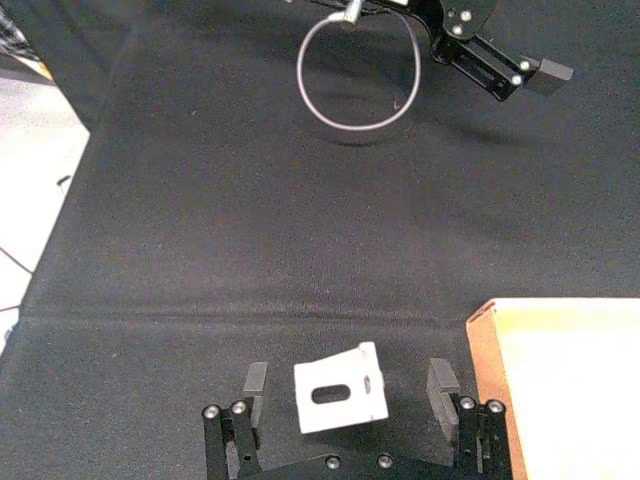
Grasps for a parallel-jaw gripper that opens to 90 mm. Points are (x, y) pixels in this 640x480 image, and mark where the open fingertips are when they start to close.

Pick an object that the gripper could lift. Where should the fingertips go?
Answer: [[319, 393], [391, 383]]

